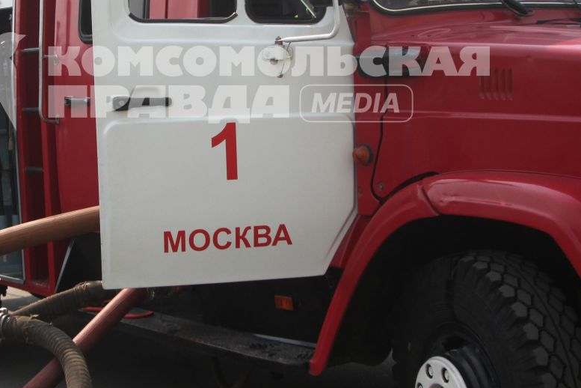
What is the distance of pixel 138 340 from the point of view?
293 inches

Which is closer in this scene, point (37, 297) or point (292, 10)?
point (292, 10)

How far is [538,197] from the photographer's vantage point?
3516 millimetres

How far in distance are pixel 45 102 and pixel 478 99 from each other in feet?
8.34

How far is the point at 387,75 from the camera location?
406cm

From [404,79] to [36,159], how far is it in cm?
246

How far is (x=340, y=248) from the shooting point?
14.0ft

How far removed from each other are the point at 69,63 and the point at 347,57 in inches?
69.6

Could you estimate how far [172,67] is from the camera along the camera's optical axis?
404cm

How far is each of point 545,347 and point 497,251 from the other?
43 centimetres

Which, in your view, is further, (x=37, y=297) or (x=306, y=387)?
(x=37, y=297)

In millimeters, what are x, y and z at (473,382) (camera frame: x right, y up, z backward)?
(632, -647, -3719)

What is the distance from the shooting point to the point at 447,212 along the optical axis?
147 inches

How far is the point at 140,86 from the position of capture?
399 centimetres

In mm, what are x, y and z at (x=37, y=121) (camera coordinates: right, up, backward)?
(-1414, 399, -5580)

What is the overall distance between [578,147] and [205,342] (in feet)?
6.38

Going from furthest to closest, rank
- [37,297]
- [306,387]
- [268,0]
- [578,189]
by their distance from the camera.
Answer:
[37,297]
[306,387]
[268,0]
[578,189]

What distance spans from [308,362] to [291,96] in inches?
42.6

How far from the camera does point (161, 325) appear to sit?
5.01 m

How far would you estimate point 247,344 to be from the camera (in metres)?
4.57

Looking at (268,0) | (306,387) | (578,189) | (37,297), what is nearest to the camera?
(578,189)

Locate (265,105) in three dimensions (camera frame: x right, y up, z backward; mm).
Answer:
(-100, 359, -4105)
